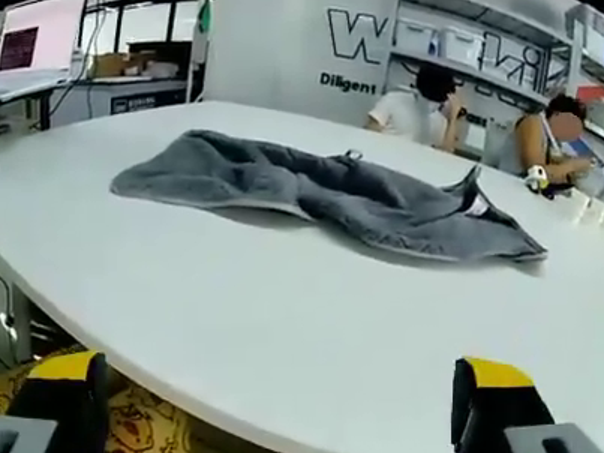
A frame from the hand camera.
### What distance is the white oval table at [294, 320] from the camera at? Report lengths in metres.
0.241 m

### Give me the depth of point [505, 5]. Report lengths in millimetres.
1988 mm

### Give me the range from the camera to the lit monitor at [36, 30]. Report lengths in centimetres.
49.9 cm

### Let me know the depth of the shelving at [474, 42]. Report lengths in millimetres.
2017 mm

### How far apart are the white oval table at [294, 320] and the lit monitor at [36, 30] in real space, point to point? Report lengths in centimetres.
96.3 cm

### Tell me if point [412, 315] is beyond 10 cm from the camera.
yes

